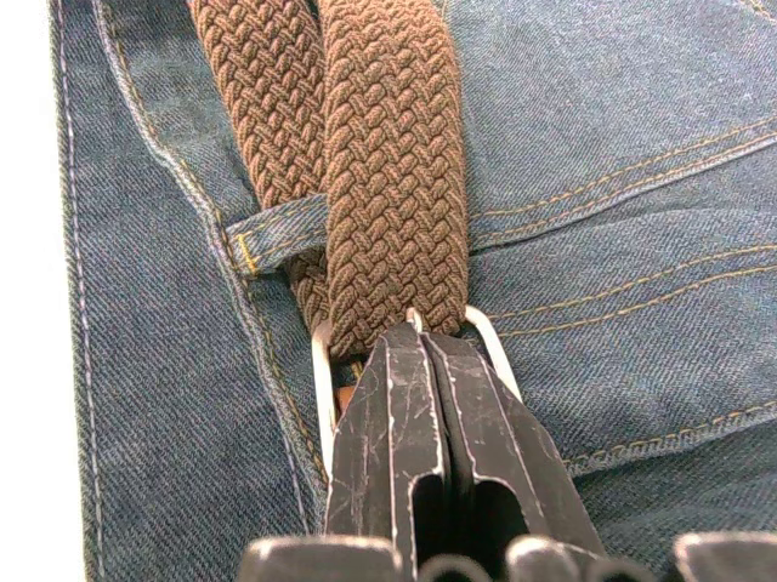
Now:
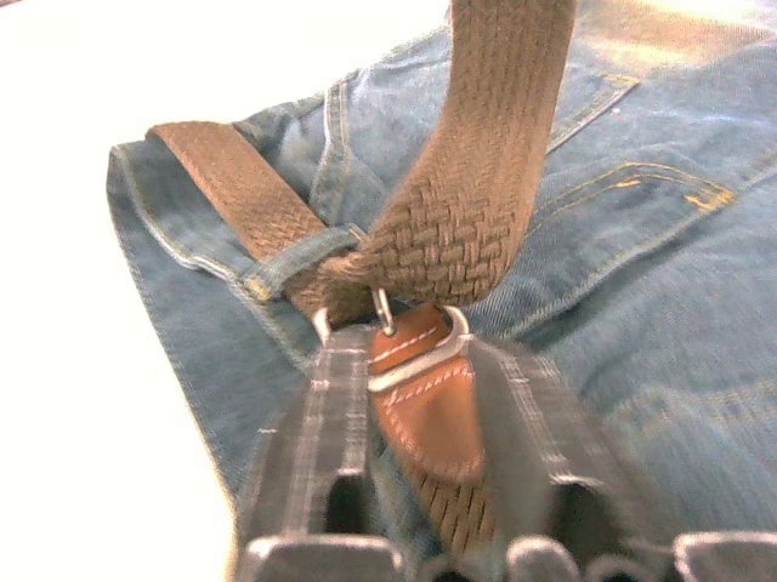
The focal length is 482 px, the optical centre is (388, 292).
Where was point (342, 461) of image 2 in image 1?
on the gripper
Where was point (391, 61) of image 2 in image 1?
out of view
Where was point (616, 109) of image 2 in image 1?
out of view
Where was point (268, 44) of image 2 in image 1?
out of view
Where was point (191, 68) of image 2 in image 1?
out of view
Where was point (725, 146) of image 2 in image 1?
out of view
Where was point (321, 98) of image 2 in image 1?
out of view
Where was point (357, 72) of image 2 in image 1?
out of view
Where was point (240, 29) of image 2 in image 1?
out of view
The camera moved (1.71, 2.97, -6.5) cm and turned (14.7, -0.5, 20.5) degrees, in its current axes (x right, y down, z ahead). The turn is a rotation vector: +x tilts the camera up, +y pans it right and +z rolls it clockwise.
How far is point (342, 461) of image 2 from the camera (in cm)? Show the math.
Same point in image 1: it moves with the camera, so can't triangulate
Depth by eye ≈ 6.1 cm
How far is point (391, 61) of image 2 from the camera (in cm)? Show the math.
Same point in image 1: out of view, so can't triangulate
Depth by eye ≈ 29.9 cm
